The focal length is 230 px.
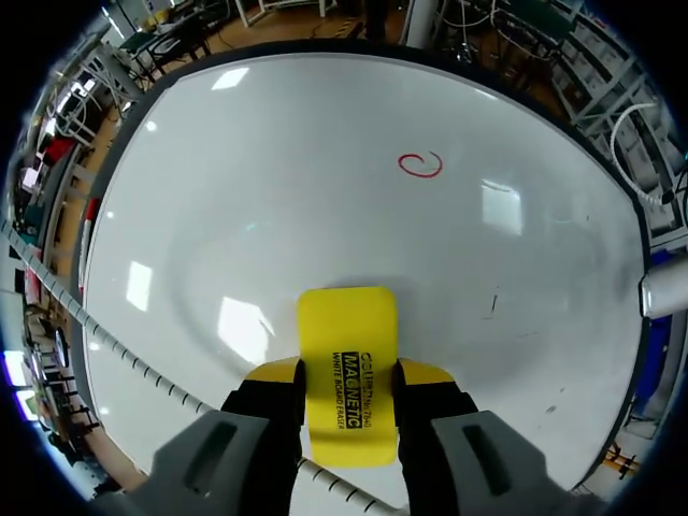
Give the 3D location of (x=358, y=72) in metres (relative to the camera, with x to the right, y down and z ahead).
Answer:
(0.009, -0.191, 0.167)

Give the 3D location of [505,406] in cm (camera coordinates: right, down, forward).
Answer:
(12.2, 11.2, 11.8)

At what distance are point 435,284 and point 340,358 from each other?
0.242 ft

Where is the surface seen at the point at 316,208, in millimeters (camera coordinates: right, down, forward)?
(-22, -36, 144)

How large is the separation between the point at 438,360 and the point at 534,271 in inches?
4.15

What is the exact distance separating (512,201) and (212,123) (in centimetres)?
28.3

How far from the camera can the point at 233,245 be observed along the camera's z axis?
141mm

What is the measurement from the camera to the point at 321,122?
6.16 inches

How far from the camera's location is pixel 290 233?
14.2 centimetres

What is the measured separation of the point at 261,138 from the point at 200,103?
0.431 ft

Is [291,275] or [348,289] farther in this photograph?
[291,275]

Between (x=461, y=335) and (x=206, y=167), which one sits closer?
(x=461, y=335)

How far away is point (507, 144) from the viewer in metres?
0.152

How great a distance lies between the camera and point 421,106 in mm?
158

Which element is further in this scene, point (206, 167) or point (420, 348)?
point (206, 167)

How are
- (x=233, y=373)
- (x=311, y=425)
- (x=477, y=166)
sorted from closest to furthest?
(x=311, y=425), (x=233, y=373), (x=477, y=166)

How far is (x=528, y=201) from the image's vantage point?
0.143 meters

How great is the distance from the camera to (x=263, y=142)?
6.08 inches

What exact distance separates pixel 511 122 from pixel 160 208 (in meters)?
0.357

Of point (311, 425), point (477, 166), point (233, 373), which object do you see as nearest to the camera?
point (311, 425)

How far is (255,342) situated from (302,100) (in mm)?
200

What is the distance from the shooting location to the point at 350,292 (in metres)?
0.114

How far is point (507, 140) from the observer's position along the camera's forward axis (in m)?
0.153
